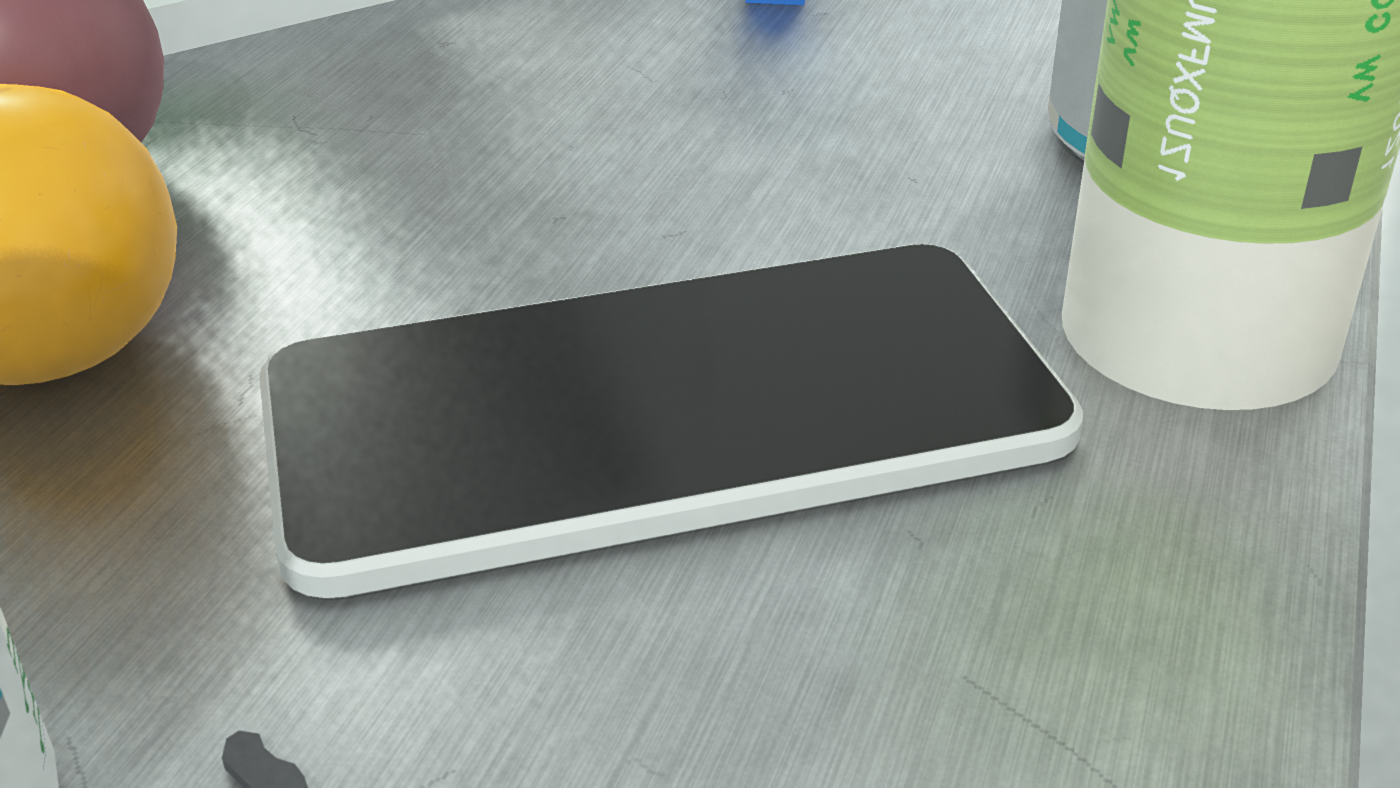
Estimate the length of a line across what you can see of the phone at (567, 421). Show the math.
Physical size ≈ 15.8 cm
Opposite edges: (269, 478), (1024, 334)
Apparent size = √((1024 - 269)² + (478 - 334)²) = 769 px
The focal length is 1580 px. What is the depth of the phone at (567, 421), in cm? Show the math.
Distance from the camera = focal length · physical size / apparent size = 1580 · 15.8 / 769 = 32.5 cm
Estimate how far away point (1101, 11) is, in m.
0.387
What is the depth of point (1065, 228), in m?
0.388
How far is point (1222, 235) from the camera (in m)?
0.305
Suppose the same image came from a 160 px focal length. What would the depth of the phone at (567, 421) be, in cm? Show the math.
Distance from the camera = focal length · physical size / apparent size = 160 · 15.8 / 769 = 3.3 cm
